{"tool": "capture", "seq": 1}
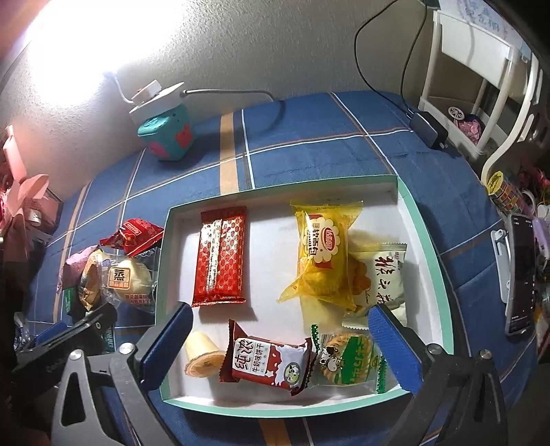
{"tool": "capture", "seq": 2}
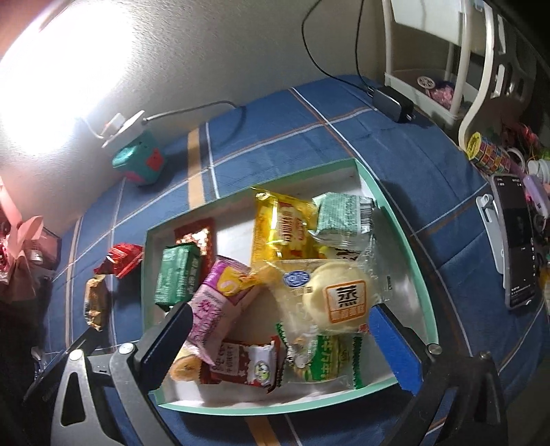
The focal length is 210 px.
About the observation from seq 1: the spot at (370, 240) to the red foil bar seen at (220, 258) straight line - 6.6 inches
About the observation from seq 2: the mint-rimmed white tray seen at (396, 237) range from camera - 7.4 inches
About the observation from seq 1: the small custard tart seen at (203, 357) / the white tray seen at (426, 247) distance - 9.7 inches
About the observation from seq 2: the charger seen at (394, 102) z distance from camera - 10.0 inches
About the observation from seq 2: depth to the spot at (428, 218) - 8.0 inches
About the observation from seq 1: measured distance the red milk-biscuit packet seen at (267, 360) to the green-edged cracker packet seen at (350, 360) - 2.8 inches
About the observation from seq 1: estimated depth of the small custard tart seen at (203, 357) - 6.1 inches
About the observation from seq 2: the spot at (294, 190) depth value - 9.8 inches
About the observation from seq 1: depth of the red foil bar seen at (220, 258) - 8.8 inches
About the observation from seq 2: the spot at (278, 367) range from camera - 6.4 inches
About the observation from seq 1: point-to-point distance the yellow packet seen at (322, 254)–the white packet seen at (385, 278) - 2.8 inches
